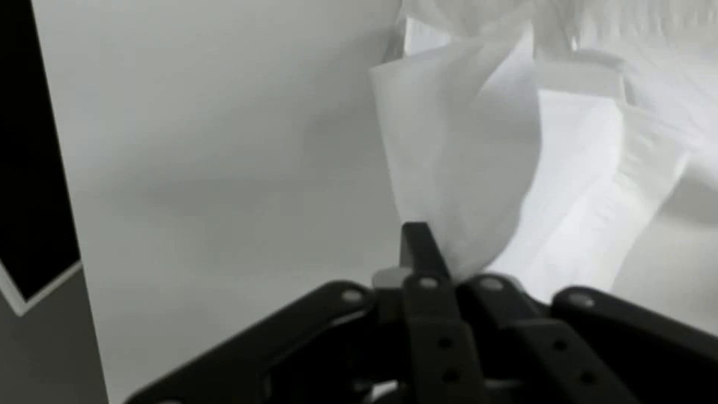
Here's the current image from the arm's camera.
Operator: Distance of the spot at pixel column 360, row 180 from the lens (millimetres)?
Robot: around 383 millimetres
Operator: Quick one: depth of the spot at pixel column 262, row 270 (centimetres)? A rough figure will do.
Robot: around 44 centimetres
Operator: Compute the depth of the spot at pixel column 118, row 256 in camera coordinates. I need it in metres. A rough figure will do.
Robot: around 0.48 metres
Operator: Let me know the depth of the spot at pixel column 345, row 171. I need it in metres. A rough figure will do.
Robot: around 0.38 metres
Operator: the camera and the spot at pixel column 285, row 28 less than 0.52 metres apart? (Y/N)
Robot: Y
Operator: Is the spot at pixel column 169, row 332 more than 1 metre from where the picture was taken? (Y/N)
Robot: N
